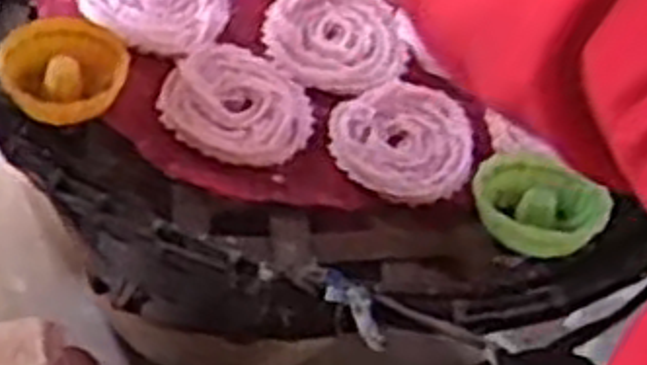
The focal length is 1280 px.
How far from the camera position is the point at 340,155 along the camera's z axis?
0.632 m

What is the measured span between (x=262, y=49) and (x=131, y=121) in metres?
0.085

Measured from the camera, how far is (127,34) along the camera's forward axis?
65.3cm

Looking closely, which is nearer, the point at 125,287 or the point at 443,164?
the point at 125,287

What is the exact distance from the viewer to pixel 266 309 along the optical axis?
56.6 cm

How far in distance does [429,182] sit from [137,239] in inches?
5.99

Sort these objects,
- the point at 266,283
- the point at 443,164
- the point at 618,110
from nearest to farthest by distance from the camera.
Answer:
the point at 618,110 < the point at 266,283 < the point at 443,164

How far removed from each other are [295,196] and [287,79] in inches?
2.94

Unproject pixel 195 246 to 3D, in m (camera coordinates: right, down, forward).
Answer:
(-0.056, 0.028, 0.561)

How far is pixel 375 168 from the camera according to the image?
24.75 inches

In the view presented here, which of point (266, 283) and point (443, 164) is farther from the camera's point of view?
point (443, 164)

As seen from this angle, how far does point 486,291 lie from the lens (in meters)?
0.598

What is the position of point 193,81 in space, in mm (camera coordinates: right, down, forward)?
(-65, -51, 636)

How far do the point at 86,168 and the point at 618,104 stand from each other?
33.4cm

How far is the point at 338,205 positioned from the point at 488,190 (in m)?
0.072

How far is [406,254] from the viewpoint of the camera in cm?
60.1

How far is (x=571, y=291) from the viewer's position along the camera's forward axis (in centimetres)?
59.3

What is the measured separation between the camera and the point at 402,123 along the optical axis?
2.119 feet

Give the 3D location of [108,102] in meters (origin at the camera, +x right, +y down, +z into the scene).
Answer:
(-0.104, -0.038, 0.612)

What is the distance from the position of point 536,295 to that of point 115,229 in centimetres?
19.2

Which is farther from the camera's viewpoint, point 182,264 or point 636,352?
point 182,264

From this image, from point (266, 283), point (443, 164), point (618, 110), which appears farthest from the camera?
point (443, 164)

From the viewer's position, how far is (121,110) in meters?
0.629
